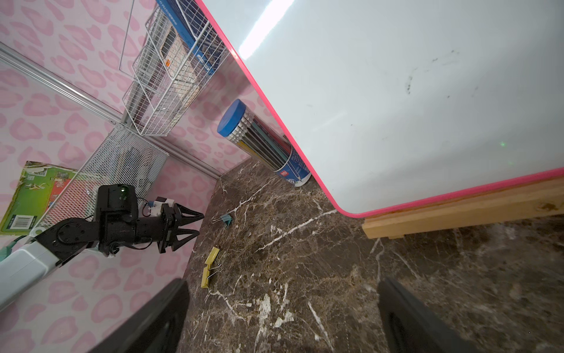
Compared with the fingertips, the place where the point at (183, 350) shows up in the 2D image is lower.
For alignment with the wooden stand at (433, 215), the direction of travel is right.
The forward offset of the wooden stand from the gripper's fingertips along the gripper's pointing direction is 8.9 centimetres.
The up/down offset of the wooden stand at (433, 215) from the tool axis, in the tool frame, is 2.4 centimetres down.
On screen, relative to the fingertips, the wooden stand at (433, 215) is higher.
